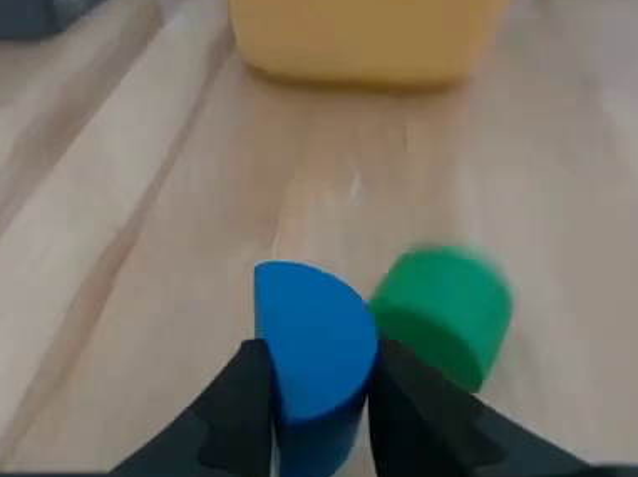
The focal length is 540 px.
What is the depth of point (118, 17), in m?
0.342
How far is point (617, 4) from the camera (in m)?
0.354
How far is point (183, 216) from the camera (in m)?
0.195
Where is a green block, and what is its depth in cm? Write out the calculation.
Pixel: (442, 298)
Endpoints: (390, 270), (502, 342)
Apparent size = sqrt((502 - 390)**2 + (342 - 270)**2) = 133 px
Real size ~ 3.5 cm
Distance from the camera = focal length * real size / apparent size = 540 * 3.5 / 133 = 14.2 cm
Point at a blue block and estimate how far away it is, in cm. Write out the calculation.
Pixel: (312, 317)
Endpoints: (306, 264), (336, 470)
Apparent size = sqrt((336 - 306)**2 + (470 - 264)**2) = 208 px
Real size ~ 4.2 cm
Distance from the camera = focal length * real size / apparent size = 540 * 4.2 / 208 = 10.9 cm
